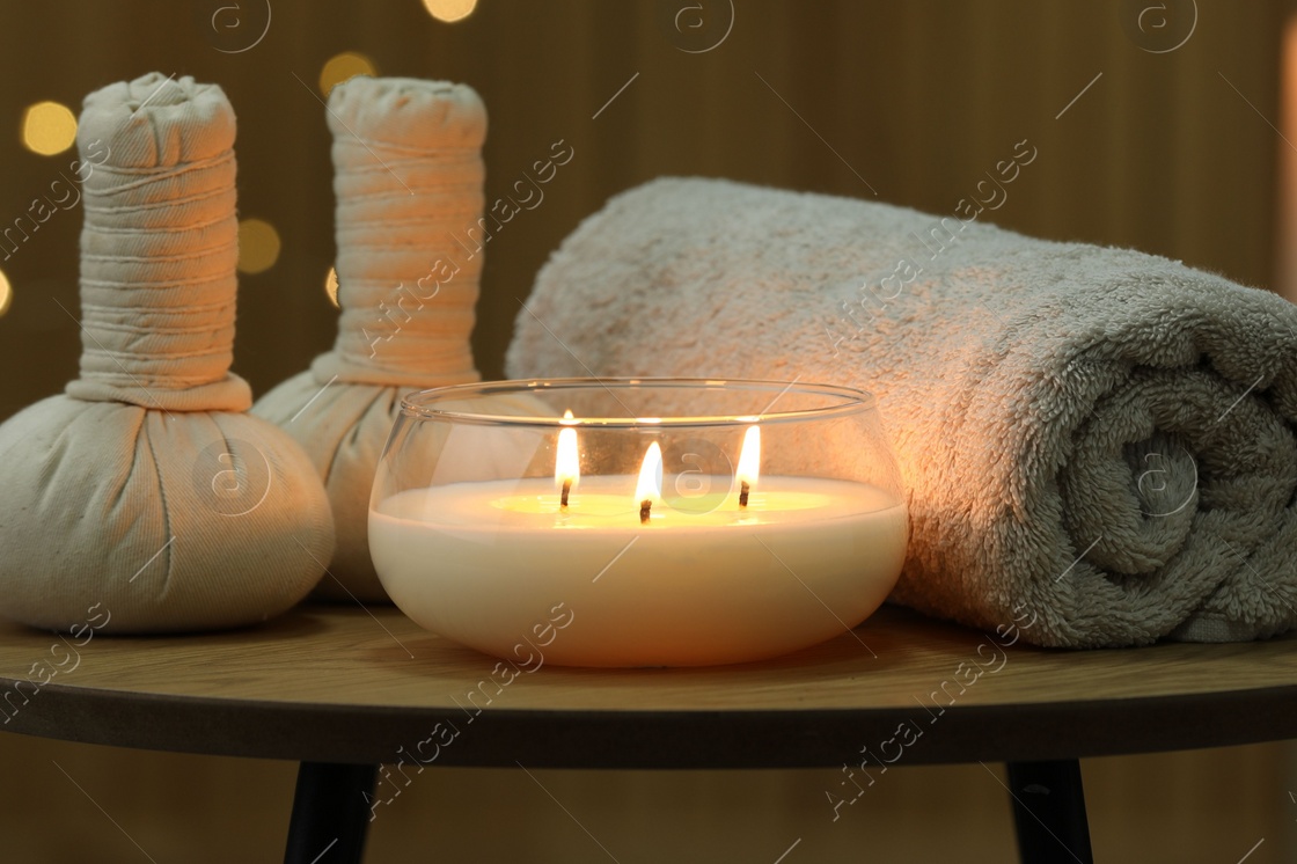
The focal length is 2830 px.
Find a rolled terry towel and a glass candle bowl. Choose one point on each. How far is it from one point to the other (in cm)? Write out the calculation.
Rolled terry towel: at (1010, 401), depth ≈ 71.3 cm
Glass candle bowl: at (638, 517), depth ≈ 68.6 cm
Offset in the image plane ≈ 9.5 cm
Depth offset = 71.3 − 68.6 = 2.7 cm
Distance = √(offset in the image plane² + depth offset²) = √(9.5² + 2.7²) = 9.9 cm
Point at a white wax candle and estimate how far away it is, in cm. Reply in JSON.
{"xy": [638, 568], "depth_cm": 67.2}
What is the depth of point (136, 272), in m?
0.728
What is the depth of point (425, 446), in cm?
70.8
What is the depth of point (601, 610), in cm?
67.4
